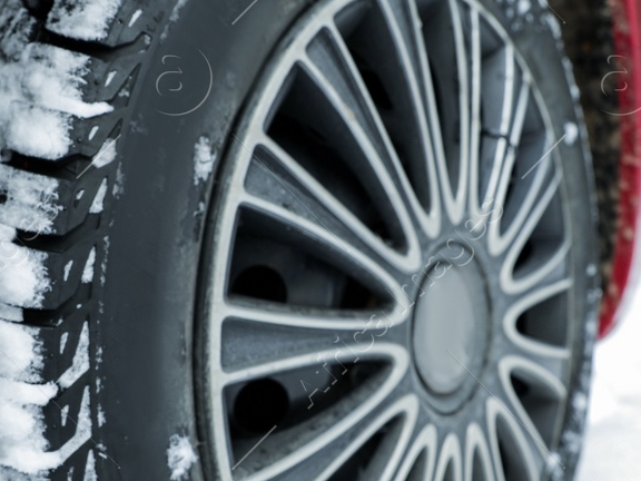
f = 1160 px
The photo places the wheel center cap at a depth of 70.3 cm.
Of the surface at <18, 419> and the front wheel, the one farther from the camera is the front wheel.
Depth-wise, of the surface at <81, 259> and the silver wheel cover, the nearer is the surface at <81, 259>.
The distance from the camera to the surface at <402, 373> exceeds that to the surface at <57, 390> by 15.7 cm.
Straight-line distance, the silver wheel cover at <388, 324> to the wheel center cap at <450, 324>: 6.1 cm.
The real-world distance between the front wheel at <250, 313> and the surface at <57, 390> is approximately 11.1 cm.
